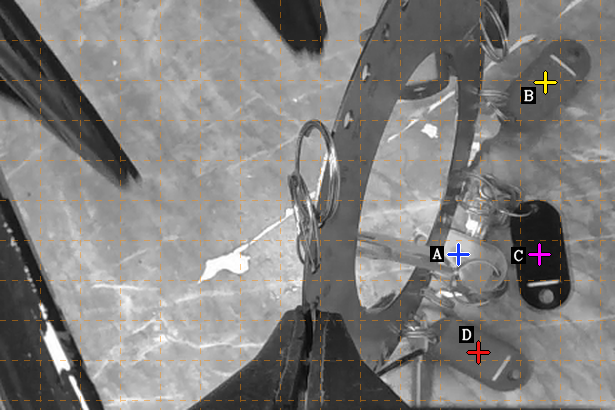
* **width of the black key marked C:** 2.2 centimetres
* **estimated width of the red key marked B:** 2.2 centimetres
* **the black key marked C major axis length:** 4.9 centimetres
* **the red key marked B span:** 4.7 centimetres
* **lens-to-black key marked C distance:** 25.8 centimetres
